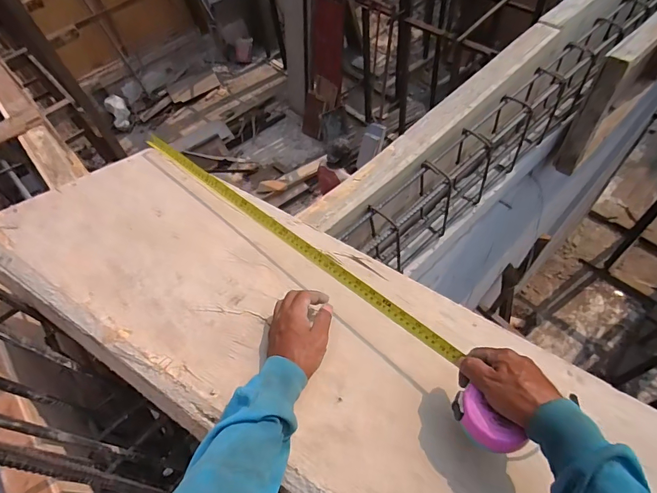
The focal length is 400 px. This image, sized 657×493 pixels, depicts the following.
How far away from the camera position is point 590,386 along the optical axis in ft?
1.834

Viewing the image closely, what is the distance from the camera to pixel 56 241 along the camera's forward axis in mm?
627

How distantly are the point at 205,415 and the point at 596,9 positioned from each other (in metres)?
1.476

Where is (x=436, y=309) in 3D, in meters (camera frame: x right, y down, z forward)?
(0.167, 0.098, 0.617)

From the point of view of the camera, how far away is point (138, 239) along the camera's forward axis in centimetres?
64.4

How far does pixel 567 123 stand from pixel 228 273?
1.211m

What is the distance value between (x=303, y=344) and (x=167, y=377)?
175 millimetres

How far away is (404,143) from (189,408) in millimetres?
716

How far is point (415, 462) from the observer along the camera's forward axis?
0.458 meters

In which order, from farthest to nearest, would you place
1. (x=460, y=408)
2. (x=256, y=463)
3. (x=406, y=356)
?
(x=406, y=356), (x=460, y=408), (x=256, y=463)

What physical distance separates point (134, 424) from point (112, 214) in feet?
1.166

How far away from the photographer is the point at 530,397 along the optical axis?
1.286ft

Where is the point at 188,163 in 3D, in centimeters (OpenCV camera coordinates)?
(-27.0, -16.0, 76.7)

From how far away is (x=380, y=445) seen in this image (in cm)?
46.5

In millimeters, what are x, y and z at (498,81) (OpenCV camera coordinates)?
(433, -420, 1018)

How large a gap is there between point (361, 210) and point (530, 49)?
2.268ft

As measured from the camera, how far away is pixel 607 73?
1078mm

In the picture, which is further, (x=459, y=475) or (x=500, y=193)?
(x=500, y=193)

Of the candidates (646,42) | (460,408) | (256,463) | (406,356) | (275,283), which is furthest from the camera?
(646,42)

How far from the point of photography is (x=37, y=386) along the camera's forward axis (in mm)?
724

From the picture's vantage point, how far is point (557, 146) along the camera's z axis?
1336mm

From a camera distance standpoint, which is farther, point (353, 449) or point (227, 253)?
point (227, 253)

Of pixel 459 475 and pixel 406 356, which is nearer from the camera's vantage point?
pixel 459 475
